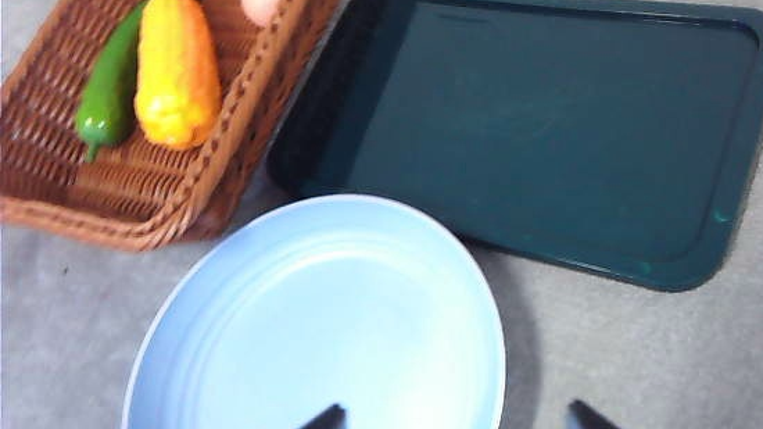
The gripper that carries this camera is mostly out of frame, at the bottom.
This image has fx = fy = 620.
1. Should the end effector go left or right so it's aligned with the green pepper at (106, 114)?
left
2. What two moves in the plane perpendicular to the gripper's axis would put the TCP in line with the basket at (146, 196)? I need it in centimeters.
19.4 cm to the left, 2.7 cm down
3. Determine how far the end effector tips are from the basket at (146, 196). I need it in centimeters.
34.2 cm
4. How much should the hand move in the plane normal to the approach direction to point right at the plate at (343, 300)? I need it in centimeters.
6.1 cm to the left, 6.5 cm down
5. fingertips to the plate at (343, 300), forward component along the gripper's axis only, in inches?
8.1 in
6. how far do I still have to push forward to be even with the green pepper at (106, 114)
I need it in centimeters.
30.3 cm
